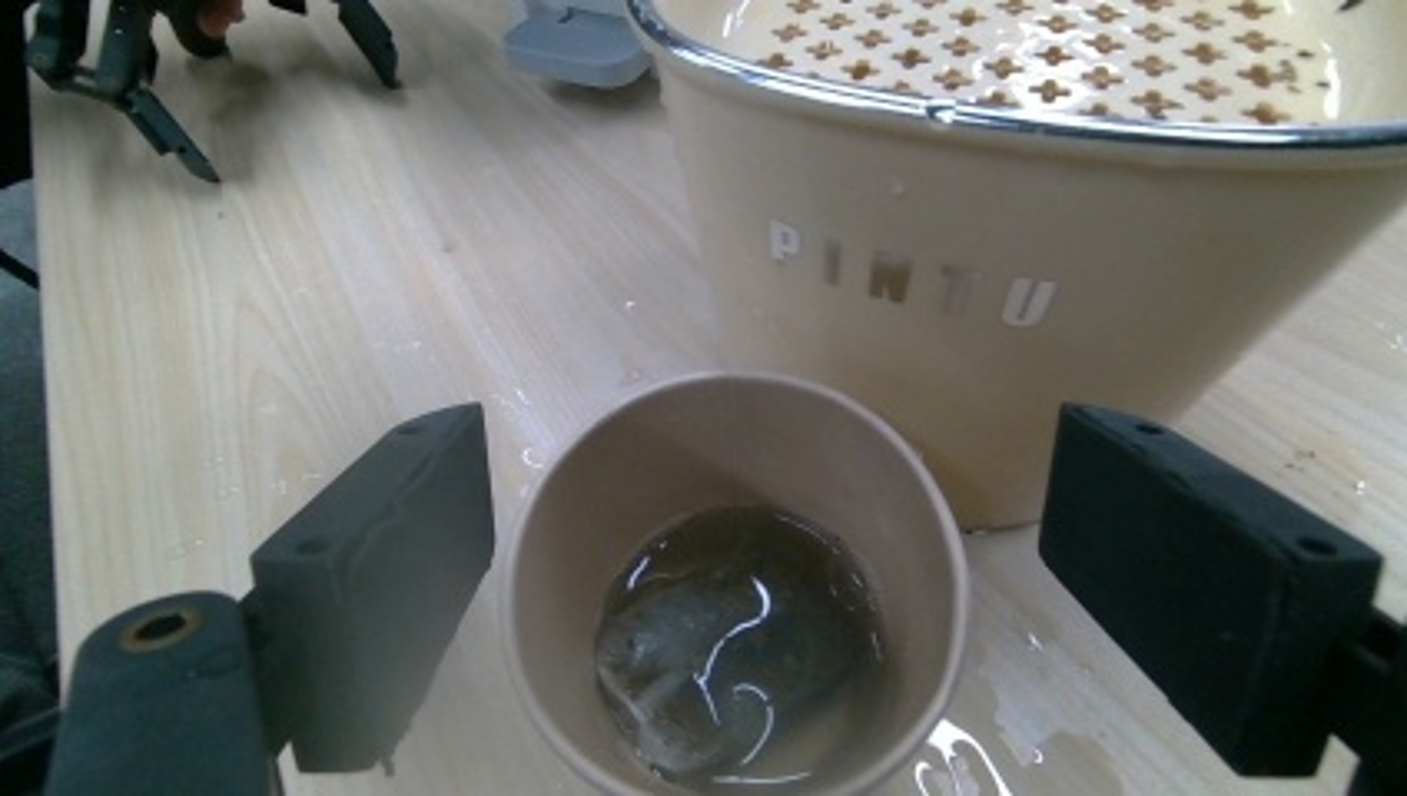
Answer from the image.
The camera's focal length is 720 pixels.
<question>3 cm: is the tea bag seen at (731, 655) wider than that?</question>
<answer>yes</answer>
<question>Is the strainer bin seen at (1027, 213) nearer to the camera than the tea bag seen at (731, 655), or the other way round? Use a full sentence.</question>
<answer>Of the tea bag seen at (731, 655) and the strainer bin seen at (1027, 213), the one in front from the camera's view is the strainer bin.</answer>
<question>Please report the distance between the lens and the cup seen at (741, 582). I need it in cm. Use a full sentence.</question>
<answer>The depth of the cup seen at (741, 582) is 15.5 cm.</answer>
